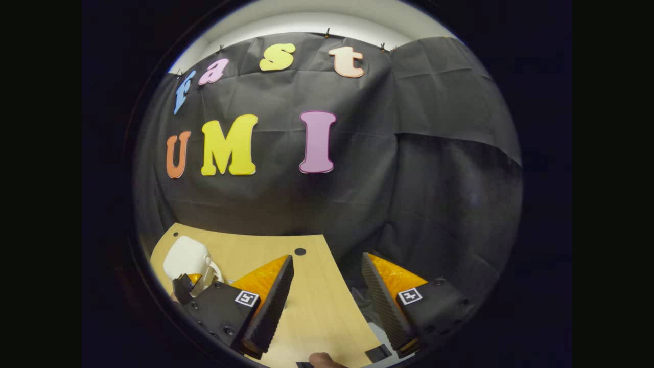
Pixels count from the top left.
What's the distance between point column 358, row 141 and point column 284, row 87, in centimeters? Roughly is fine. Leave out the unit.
47

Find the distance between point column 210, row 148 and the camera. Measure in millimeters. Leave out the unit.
631

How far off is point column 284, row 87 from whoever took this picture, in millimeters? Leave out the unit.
598

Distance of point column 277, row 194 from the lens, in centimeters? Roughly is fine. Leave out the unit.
77

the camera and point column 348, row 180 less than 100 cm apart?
Yes

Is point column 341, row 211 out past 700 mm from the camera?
Yes

